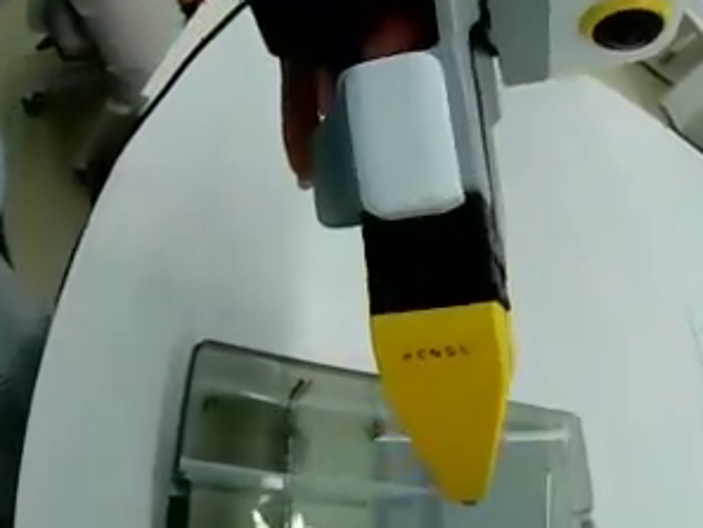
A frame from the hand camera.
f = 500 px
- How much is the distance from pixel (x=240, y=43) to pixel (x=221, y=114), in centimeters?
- Looks like 9.9 cm.
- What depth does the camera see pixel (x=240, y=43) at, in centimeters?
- Its depth is about 40.6 cm.
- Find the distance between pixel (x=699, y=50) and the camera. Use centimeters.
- 343.8 cm.
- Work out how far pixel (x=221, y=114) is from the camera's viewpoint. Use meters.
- I'd say 0.352 m.
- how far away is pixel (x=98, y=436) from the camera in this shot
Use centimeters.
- 21.0 cm, roughly.
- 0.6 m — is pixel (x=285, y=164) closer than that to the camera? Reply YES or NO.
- YES
